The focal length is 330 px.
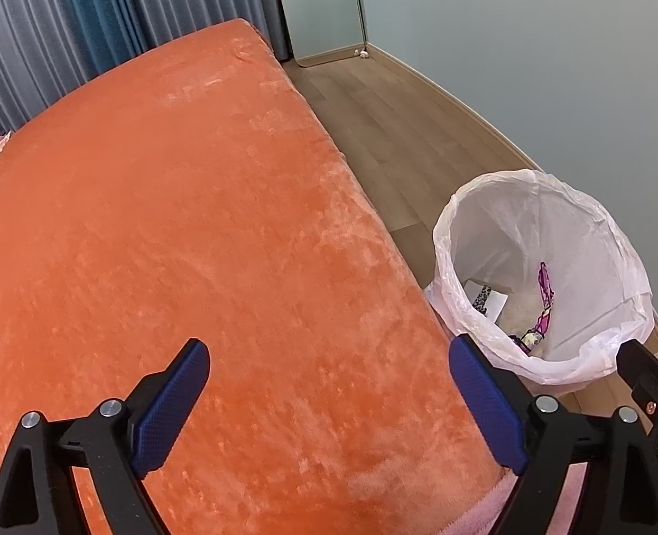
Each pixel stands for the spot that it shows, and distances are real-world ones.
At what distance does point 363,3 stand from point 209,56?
1.379 meters

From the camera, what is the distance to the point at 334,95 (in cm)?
147.9

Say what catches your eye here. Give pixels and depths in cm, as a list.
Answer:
- bed (157,221): 39.6 cm

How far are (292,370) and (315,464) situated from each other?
83 mm

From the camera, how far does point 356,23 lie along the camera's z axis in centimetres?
168.6

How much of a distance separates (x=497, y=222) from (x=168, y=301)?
399mm

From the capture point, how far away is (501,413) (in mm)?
72

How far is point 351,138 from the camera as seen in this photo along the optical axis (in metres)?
1.246

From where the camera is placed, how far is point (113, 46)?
50.03 inches

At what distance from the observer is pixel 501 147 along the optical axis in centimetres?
107.9

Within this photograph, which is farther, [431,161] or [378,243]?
[431,161]

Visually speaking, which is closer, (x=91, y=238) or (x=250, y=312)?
(x=250, y=312)

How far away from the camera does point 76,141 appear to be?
635mm

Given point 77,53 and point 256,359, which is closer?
point 256,359

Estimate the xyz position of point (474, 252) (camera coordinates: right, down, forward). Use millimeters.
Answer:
(193, -17, 400)

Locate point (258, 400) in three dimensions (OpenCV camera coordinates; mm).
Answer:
(-58, 111, 252)

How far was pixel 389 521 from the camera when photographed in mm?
185

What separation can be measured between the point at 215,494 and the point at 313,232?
0.901 feet
